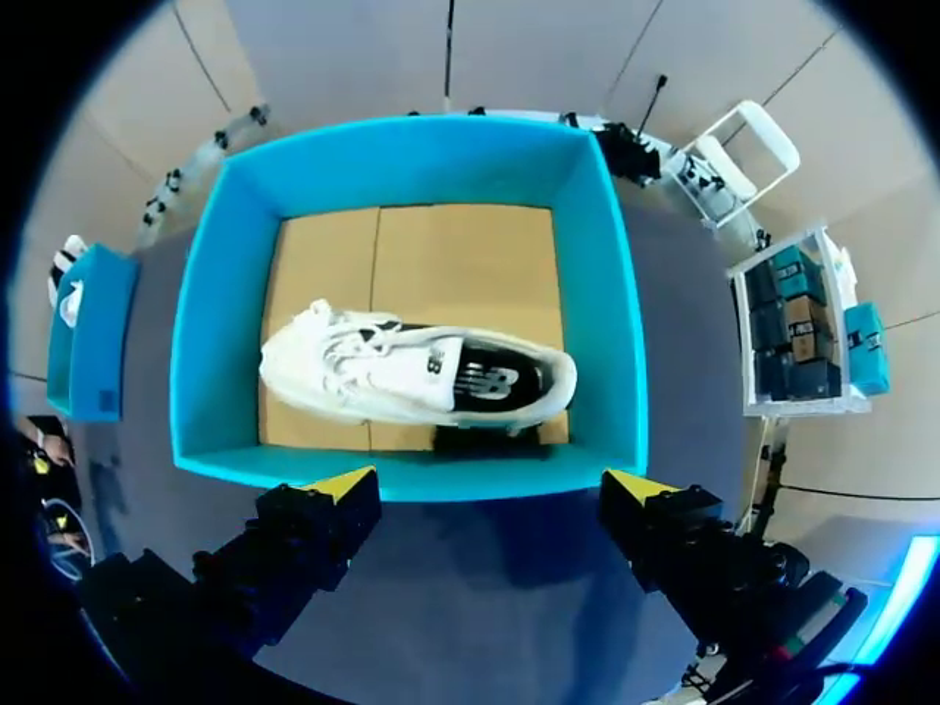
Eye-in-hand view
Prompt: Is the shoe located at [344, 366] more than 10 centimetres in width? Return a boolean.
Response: false

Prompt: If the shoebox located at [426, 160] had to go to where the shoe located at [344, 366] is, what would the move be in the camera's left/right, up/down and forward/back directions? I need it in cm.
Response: 4.7 centimetres to the left; 20.4 centimetres down; 4.1 centimetres back

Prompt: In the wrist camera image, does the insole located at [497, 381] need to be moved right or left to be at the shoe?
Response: left

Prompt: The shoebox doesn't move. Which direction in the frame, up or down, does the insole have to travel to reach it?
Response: up

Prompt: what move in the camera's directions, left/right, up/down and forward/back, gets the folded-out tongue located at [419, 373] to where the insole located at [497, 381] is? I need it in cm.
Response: 5.5 centimetres to the right; 0.9 centimetres down; 6.1 centimetres forward

